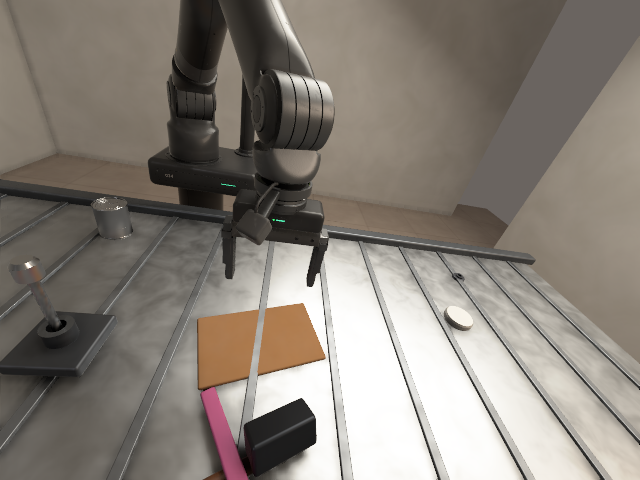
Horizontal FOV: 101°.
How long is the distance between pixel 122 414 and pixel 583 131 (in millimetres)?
2550

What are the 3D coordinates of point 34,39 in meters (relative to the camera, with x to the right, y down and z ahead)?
(-2.186, -1.535, 2.016)

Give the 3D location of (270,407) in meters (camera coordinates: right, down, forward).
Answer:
(-0.077, 0.262, 0.411)

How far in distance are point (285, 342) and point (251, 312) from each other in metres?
0.10

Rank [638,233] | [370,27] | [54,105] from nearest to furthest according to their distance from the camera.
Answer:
[638,233]
[370,27]
[54,105]

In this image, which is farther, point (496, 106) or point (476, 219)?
point (476, 219)

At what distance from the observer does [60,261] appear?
1.815ft

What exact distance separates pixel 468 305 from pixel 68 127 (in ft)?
10.99

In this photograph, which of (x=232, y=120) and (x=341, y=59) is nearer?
(x=341, y=59)

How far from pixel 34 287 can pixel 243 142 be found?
2.527 ft

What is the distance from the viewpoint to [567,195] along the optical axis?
1.74m

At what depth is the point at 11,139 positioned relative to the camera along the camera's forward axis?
2.05 meters

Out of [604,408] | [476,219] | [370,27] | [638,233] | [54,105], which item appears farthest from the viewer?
[476,219]

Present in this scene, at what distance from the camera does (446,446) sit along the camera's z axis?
1.364 feet

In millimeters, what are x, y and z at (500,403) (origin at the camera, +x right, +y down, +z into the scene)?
(340, 308, 496)

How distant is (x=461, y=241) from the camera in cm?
265.5

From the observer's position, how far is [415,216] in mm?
2947

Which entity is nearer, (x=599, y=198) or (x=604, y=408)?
(x=604, y=408)

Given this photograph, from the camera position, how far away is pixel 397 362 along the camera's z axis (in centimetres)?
52.4

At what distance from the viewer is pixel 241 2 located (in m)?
0.29

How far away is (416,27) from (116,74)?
249.2 cm

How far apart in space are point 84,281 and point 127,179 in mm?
2263

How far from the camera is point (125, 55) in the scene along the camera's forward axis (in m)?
2.11
